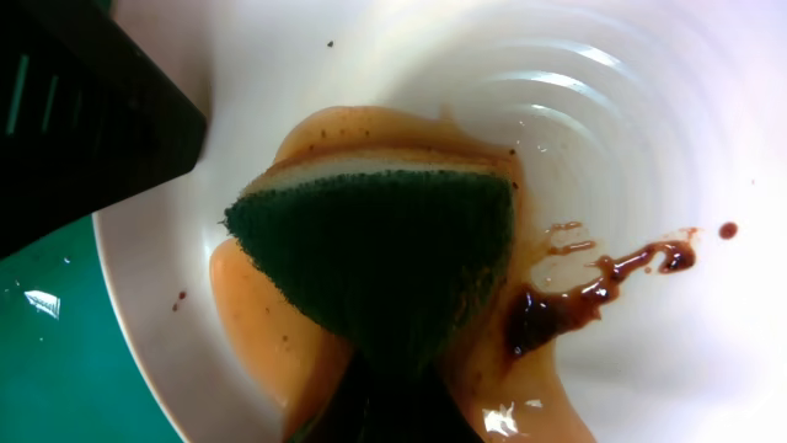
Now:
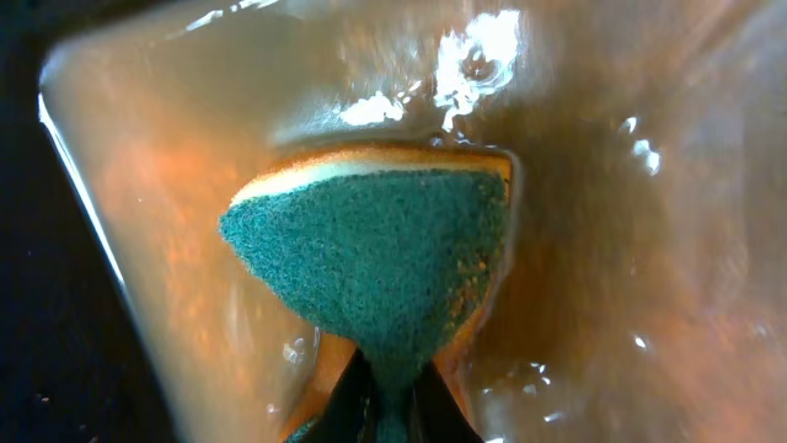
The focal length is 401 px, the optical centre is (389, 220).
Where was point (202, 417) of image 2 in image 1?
out of view
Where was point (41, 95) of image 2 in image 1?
out of view
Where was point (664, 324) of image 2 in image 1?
out of view
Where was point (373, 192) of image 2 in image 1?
moved
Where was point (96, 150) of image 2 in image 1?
out of view
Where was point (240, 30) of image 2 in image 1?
out of view
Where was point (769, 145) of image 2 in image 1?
out of view
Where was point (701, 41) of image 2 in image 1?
out of view
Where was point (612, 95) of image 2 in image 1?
out of view
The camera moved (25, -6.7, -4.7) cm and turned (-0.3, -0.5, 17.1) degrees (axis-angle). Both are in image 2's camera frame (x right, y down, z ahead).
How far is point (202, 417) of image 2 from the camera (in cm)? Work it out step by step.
In image 1: out of view, so can't triangulate
Depth by eye ≈ 11.4 cm
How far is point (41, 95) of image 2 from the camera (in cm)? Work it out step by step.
In image 1: out of view, so can't triangulate
Depth by eye ≈ 9.6 cm
